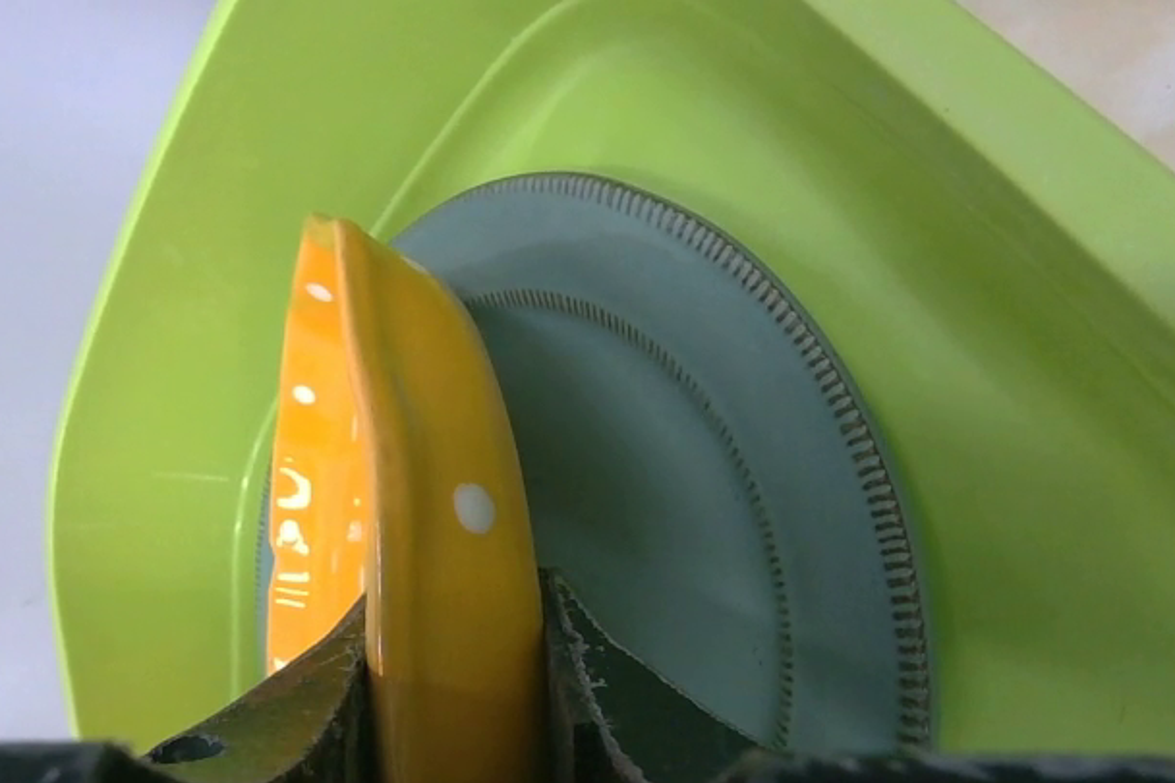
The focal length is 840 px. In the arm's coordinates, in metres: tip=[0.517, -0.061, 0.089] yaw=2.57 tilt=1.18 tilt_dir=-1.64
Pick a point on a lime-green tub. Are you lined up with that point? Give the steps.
Lime-green tub: pixel (1071, 329)
Going straight down, the gripper lands at: (665, 575)
Offset right in the image ≈ 0.080 m
Offset up in the image ≈ 0.041 m
Image right, in the arm's axes = (cos(yaw), sin(yaw)) = (cos(2.57), sin(2.57)) = (-0.841, 0.541)
Image up, in the arm's axes = (-sin(yaw), cos(yaw)) = (-0.541, -0.841)
Move = offset right × image right + offset up × image up = 0.080 × (-0.841, 0.541) + 0.041 × (-0.541, -0.841) = (-0.089, 0.009) m
Target = tip + move = (0.517, -0.061) + (-0.089, 0.009) = (0.428, -0.052) m
Distance to move = √((-0.089)² + 0.009²) = 0.089 m
Lined up (within 0.02 m)? 0.089 ≥ 0.02, so no
